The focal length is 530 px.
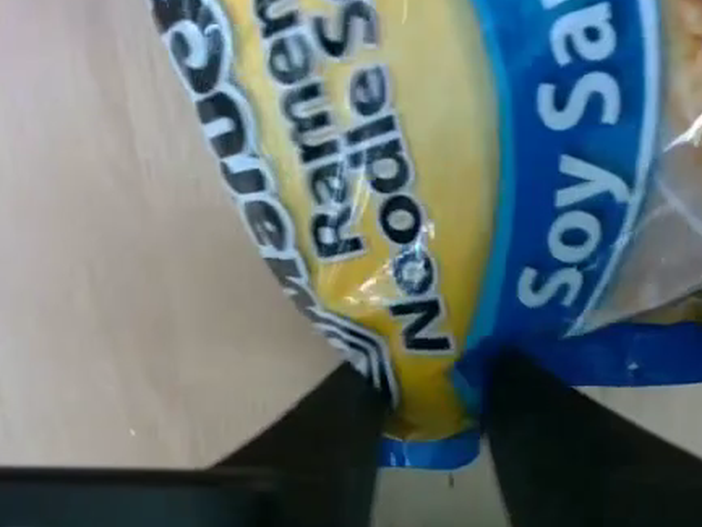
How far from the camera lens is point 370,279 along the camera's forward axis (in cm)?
7.6

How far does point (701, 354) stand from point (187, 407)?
0.111 metres

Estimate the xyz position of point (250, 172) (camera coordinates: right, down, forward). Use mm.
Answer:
(-14, -12, 72)

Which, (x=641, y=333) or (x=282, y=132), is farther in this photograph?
(x=641, y=333)

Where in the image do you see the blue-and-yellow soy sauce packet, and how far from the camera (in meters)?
[506, 184], 0.070 meters

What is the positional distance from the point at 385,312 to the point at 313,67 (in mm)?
35

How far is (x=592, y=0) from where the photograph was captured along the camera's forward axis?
6.2 centimetres

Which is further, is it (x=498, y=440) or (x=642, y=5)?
(x=498, y=440)

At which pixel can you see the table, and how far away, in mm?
(4, 248), 122 mm

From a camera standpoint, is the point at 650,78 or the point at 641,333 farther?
the point at 641,333

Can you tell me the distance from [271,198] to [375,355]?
29 mm

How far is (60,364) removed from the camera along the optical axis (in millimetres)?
127

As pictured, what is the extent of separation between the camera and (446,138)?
0.068m

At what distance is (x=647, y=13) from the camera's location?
6.2cm

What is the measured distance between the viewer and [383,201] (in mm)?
72

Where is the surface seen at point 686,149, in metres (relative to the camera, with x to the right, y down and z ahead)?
(0.046, -0.016, 0.069)

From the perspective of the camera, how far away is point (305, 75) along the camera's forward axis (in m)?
0.067

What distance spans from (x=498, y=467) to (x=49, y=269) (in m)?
0.105

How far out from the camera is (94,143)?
11.4cm
